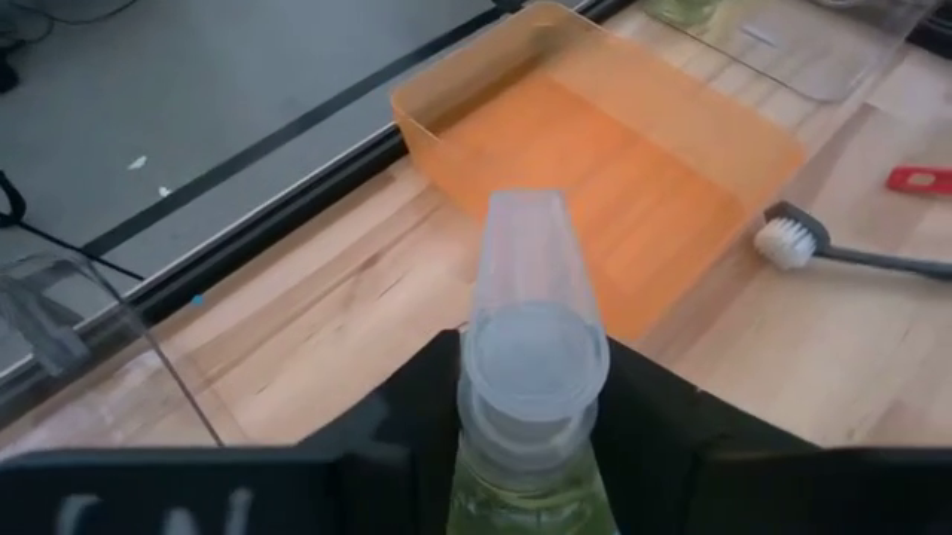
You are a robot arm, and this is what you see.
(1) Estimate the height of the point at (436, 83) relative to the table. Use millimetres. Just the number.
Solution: 49
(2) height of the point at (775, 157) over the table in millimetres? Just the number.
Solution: 48
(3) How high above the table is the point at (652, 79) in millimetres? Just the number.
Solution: 50
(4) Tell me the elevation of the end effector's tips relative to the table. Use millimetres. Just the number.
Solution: 207
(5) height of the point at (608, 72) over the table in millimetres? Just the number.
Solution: 35
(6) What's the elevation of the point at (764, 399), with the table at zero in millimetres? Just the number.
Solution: 0
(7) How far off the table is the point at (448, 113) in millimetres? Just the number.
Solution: 19
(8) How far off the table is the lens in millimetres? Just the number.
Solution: 312
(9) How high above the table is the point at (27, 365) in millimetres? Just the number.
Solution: 29
